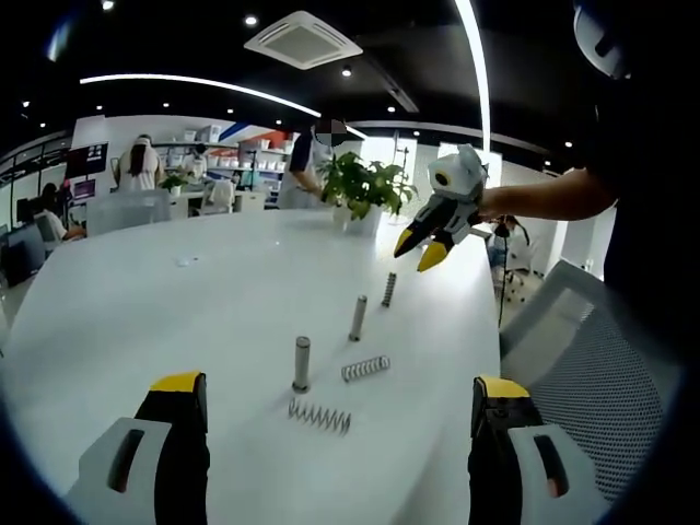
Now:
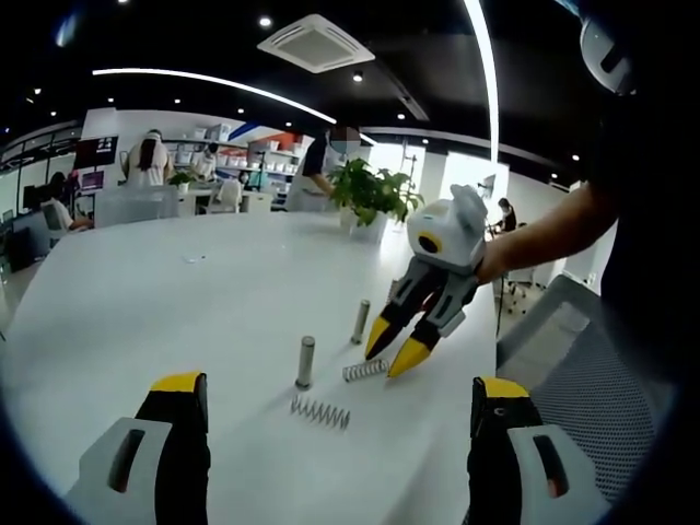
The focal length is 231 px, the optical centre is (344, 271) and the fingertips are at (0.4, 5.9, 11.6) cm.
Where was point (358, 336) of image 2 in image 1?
[356, 333]
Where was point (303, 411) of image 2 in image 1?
[301, 416]
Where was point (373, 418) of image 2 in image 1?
[375, 418]
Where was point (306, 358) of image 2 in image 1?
[302, 359]
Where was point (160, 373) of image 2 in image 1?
[158, 374]
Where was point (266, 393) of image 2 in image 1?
[262, 397]
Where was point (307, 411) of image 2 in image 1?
[306, 416]
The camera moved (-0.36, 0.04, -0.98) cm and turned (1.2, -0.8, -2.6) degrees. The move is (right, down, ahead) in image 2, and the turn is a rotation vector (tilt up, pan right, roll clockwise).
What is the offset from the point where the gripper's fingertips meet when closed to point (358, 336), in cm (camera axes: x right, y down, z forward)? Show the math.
In image 1: (356, 333)
Lens distortion: small
Without the rotation = (356, 333) rotated by (-1.2, 0.8, 2.6) degrees = (356, 339)
Disparity in y = 339 - 336 = 3 px, too small to triangulate
Estimated depth ≈ 28.4 cm
Right of the camera ≈ 1.8 cm
Down from the camera ≈ 8.2 cm
Offset = (right, down, depth) - fingertips = (1.8, 8.2, 28.4) - (0.4, 5.9, 11.6) = (1.4, 2.3, 16.8) cm
Between the fingers? no
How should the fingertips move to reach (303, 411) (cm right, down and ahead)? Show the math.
In image 1: (301, 416)
Lens distortion: too large to triangulate
Estimated depth ≈ 17.4 cm
Right of the camera ≈ -3.6 cm
Down from the camera ≈ 12.3 cm
Offset = (right, down, depth) - fingertips = (-3.6, 12.3, 17.4) - (0.4, 5.9, 11.6) = (-4.0, 6.4, 5.8) cm
Between the fingers? no
